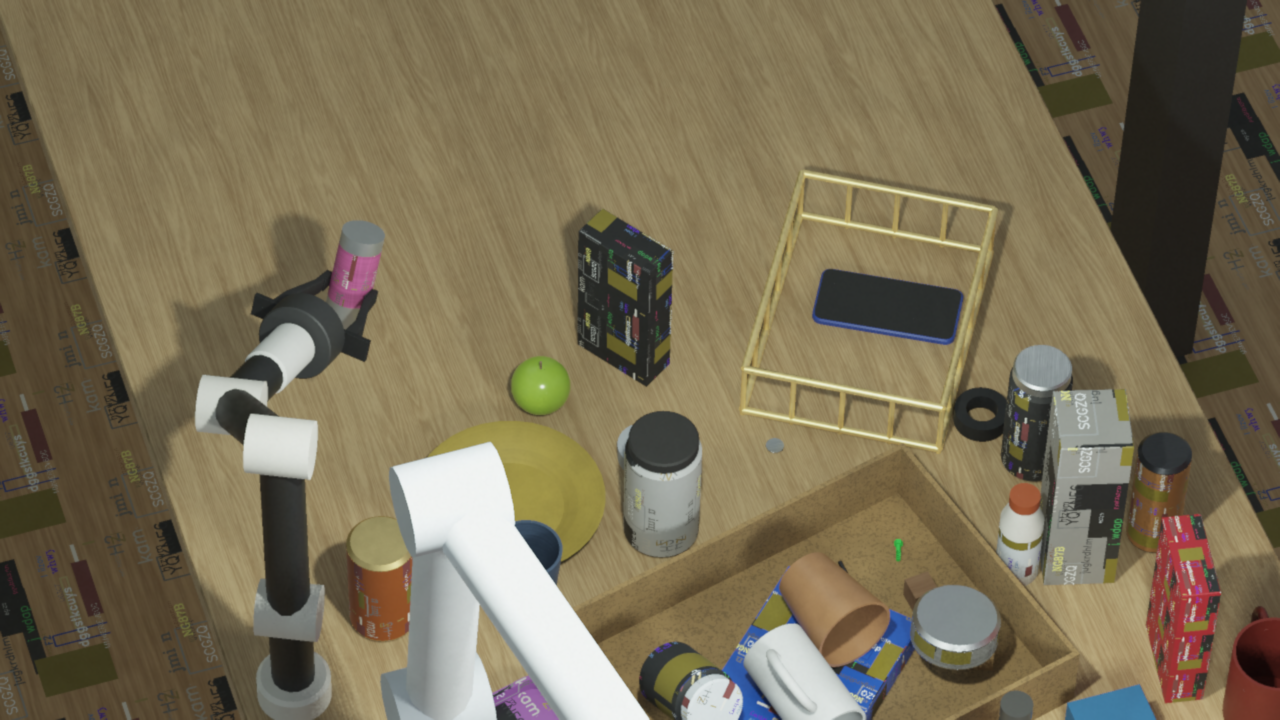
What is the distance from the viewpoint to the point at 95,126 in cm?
540.2

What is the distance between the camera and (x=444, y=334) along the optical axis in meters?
5.23

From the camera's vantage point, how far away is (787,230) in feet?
17.15

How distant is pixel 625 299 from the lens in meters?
5.11

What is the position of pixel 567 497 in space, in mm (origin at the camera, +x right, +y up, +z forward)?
(-72, -136, 5095)

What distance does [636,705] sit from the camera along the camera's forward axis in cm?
432.1

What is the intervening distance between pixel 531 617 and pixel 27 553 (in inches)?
79.31

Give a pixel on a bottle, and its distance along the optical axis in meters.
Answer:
[354,268], 5.013 meters

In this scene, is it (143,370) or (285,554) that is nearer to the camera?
(285,554)

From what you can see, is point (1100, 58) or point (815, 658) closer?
point (815, 658)

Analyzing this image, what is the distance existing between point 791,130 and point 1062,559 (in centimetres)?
64.5

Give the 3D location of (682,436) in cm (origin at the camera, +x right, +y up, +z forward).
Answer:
(4.1, -7.4, 496.4)

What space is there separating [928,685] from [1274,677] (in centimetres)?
33.5

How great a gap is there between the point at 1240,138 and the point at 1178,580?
6.348 feet

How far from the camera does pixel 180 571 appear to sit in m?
6.22

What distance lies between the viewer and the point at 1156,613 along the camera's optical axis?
4.95 metres

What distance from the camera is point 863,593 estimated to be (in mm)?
4897

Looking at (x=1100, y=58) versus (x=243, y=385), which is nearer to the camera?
(x=243, y=385)
